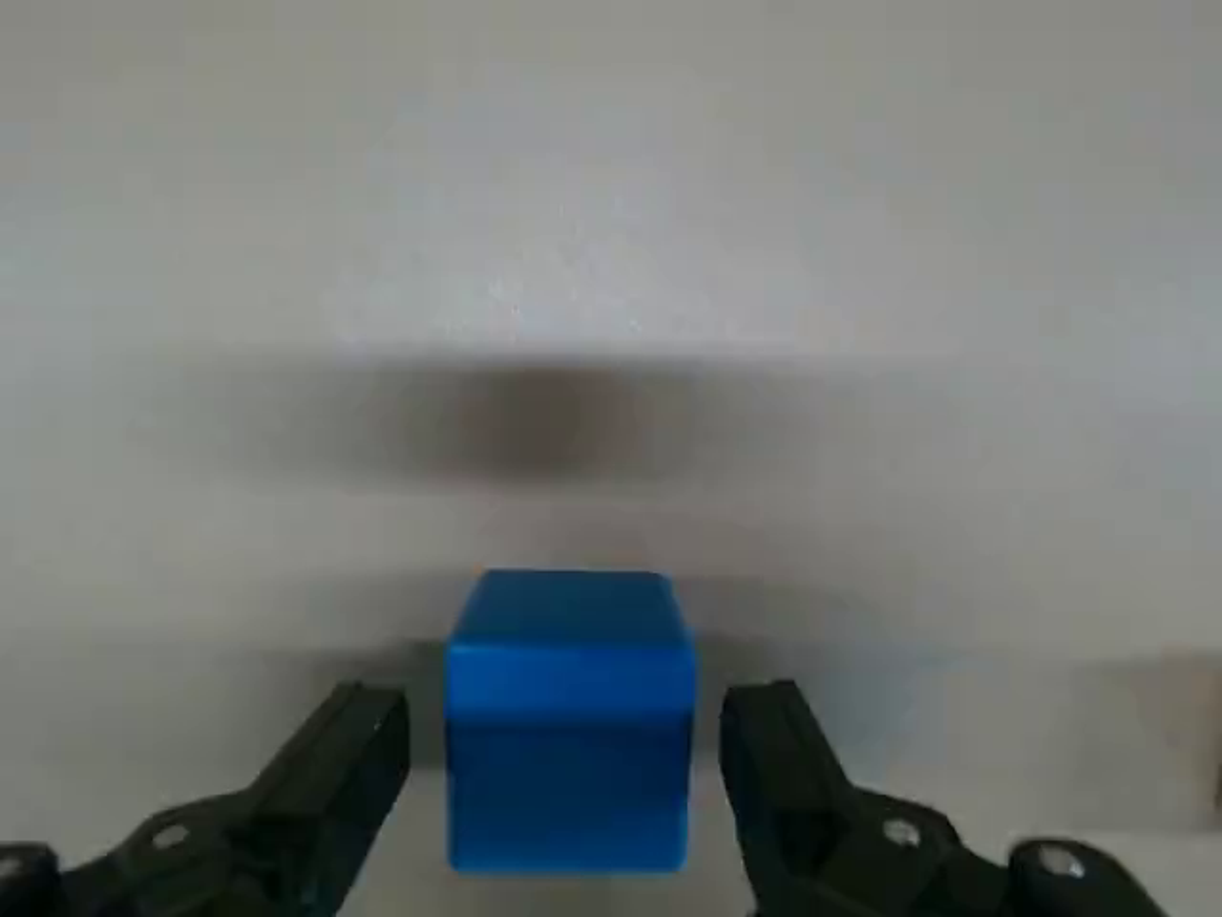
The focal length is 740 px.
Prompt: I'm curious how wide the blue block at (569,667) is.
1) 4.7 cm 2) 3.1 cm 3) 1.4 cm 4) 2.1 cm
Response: 1

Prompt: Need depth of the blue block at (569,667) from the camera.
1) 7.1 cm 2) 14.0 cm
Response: 2

